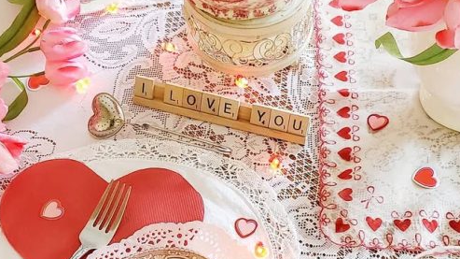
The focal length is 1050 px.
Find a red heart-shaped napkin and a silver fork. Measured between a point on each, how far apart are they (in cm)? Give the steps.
Red heart-shaped napkin: pixel (79, 204), depth ≈ 83.6 cm
Silver fork: pixel (88, 241), depth ≈ 80.9 cm
Difference across the image ≈ 2.9 cm
Depth difference = 83.6 − 80.9 = 2.7 cm
Distance = √(difference across the image² + depth difference²) = √(2.9² + 2.7²) = 4.0 cm
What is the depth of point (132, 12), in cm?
97.4
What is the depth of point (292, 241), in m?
0.813
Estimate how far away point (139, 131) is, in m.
0.888
